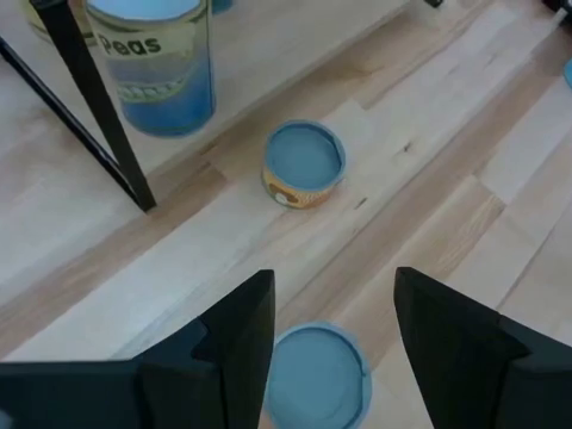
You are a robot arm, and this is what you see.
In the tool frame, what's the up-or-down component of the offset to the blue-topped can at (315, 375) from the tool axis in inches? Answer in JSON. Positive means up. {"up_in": -4.1}
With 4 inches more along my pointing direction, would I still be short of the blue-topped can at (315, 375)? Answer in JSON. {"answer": false}
